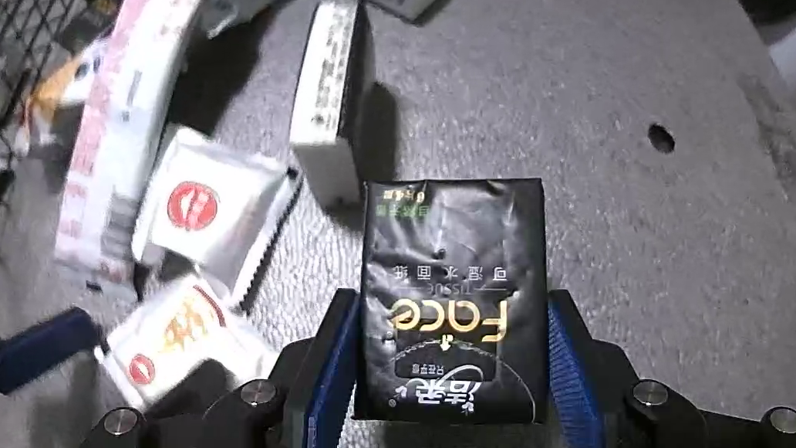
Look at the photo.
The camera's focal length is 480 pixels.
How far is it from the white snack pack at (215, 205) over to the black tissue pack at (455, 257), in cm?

9.6

